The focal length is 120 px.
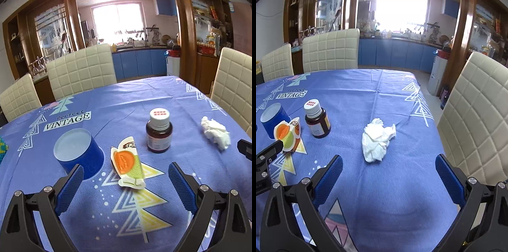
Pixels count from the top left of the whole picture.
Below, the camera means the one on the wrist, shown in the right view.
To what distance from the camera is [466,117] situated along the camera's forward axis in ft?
1.11

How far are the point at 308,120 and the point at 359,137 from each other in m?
0.10

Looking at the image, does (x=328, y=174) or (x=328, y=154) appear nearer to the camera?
(x=328, y=174)

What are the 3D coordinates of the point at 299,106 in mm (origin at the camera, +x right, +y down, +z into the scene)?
(-245, -56, 288)

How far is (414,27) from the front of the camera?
2.27m

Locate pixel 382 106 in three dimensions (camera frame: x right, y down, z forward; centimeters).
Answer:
(0.0, -4.7, 29.1)

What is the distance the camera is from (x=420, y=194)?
0.497 feet

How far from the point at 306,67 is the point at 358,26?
9.501 feet

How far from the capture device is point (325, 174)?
0.268 feet

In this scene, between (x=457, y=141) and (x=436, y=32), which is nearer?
(x=457, y=141)

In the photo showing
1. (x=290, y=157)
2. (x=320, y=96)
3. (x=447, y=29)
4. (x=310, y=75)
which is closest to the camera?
(x=290, y=157)

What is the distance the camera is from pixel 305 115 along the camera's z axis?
0.26 m

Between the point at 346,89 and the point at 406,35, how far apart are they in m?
3.19

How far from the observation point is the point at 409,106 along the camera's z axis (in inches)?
11.74

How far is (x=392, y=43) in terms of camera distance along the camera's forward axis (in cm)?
235.6

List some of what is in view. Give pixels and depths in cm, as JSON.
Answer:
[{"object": "crumpled tissue", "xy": [378, 139], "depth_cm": 17.8}]

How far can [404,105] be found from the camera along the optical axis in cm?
30.2

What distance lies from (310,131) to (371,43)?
293.1cm
